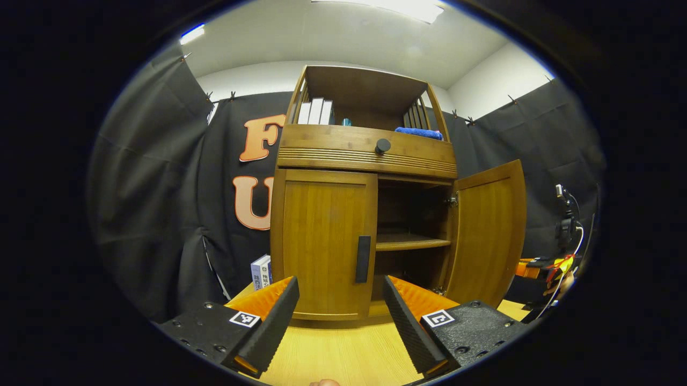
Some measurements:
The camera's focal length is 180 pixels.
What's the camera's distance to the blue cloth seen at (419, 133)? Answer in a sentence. It's roughly 52.0 cm from the lens.
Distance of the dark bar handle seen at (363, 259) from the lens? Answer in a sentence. That's 39.4 cm.
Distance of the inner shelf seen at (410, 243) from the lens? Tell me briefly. 47.3 cm or so.
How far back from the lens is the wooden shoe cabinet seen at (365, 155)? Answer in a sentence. That's 46.1 cm.
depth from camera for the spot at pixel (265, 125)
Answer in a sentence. The depth is 86.8 cm.
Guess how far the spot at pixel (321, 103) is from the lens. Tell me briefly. Roughly 55.6 cm.
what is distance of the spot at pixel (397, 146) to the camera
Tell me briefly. About 47.5 cm.
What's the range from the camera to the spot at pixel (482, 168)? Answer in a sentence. The spot at pixel (482, 168) sits about 85.5 cm away.
